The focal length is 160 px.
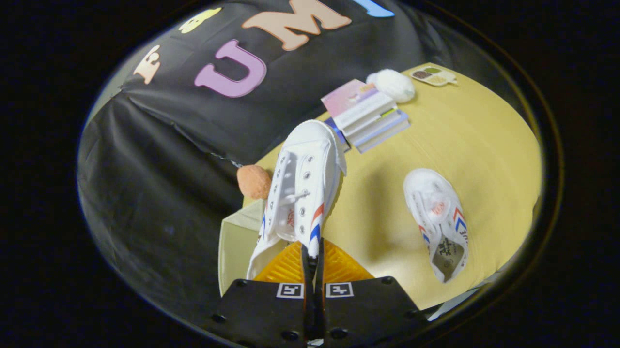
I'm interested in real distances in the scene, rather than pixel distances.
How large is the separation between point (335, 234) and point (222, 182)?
0.73m

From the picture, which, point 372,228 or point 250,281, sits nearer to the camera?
point 250,281

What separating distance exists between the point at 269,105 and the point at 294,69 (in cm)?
24.1

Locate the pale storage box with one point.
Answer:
(237,241)

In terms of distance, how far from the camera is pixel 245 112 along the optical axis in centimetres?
68.0

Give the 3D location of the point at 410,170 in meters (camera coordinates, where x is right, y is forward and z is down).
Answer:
(0.210, 0.301, -0.025)

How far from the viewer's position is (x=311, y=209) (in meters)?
0.13

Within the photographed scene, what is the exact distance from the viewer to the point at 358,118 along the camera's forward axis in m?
0.34

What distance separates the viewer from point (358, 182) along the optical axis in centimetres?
37.8

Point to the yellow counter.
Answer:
(474, 145)

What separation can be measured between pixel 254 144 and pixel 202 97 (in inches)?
17.42

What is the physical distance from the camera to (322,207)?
0.12m

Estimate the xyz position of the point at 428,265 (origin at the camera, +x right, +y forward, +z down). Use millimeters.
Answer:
(203, 185, 173)

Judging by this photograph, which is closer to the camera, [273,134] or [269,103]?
[269,103]

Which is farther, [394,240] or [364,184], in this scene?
[364,184]

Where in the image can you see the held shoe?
(302, 189)

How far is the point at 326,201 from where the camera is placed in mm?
131

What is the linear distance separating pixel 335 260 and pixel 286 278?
0.127ft

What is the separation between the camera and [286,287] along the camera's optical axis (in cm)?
6.3

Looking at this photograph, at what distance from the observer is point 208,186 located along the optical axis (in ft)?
2.33
